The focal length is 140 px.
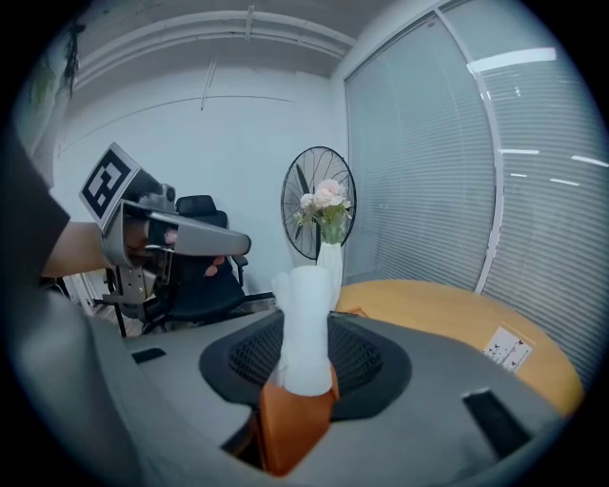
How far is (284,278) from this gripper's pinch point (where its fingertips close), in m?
0.026

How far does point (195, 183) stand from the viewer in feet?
3.579

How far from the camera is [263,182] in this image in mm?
1287

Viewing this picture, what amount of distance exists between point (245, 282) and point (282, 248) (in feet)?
1.834

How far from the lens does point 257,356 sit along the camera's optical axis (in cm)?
7.3

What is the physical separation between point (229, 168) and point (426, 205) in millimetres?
1547

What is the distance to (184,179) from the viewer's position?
104.4 centimetres

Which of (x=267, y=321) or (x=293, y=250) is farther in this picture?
(x=293, y=250)

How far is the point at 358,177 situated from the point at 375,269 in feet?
2.663

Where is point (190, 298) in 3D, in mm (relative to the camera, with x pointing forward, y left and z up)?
(861, 840, -416)

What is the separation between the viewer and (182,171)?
1020mm

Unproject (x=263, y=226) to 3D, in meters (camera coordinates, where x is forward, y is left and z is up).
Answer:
(1.393, 0.409, 0.153)

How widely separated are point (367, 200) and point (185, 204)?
61.46 inches

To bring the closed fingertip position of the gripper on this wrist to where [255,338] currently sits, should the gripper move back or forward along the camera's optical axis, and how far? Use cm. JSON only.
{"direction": "back", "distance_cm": 3.4}

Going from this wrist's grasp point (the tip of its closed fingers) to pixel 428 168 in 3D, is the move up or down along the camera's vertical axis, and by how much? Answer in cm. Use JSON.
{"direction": "up", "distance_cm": 46.0}

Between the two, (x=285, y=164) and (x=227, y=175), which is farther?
(x=285, y=164)

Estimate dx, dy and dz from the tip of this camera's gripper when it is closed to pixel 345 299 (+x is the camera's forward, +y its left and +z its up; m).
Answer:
(0.365, -0.153, -0.146)

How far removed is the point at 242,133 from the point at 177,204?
2.874 ft

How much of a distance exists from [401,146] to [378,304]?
0.963m

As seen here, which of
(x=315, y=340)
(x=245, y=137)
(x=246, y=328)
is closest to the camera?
(x=246, y=328)

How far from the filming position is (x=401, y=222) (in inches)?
32.58

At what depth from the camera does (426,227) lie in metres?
0.664

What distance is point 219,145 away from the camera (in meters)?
1.076

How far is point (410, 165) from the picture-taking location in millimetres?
695

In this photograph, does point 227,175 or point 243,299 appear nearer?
point 243,299

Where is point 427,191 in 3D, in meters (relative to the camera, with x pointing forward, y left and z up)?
(0.630, -0.688, 0.282)

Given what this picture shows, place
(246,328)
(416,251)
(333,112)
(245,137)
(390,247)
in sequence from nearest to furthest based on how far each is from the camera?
(246,328)
(416,251)
(390,247)
(245,137)
(333,112)
